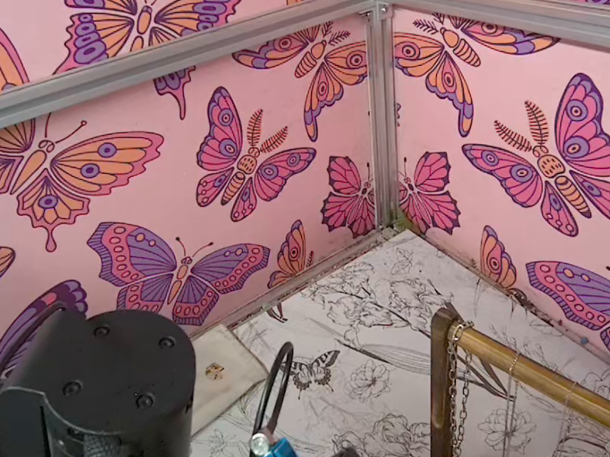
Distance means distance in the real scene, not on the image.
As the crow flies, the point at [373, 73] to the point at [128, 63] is 40.3 centimeters.
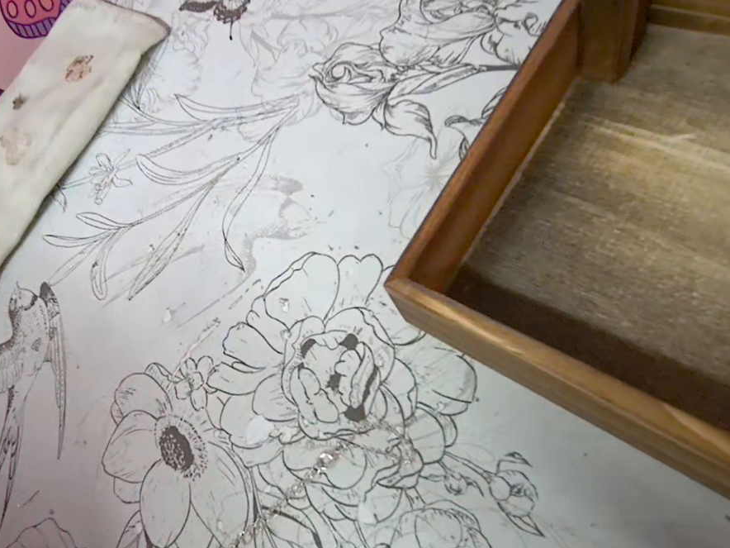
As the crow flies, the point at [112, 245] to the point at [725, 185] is 27.7 centimeters.
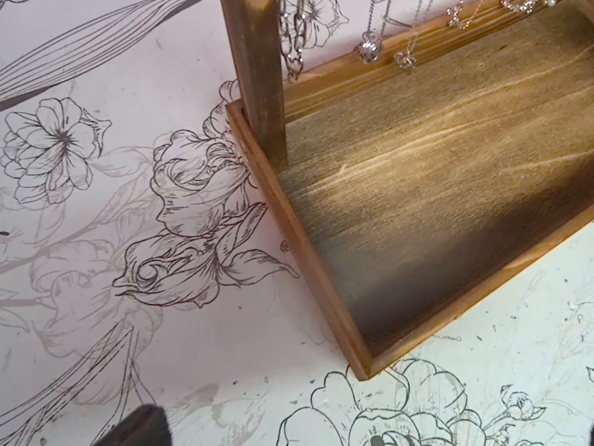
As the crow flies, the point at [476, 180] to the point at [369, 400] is 13.6 centimeters.
